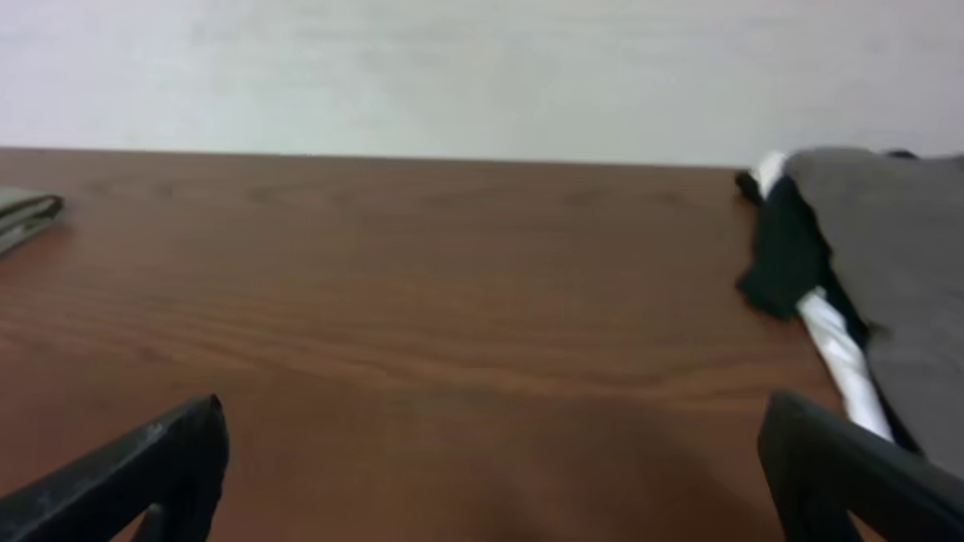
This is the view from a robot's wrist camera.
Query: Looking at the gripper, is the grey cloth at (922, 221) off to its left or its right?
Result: Right.
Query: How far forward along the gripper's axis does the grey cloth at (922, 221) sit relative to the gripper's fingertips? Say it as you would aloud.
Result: Two hundred eighty-one millimetres.
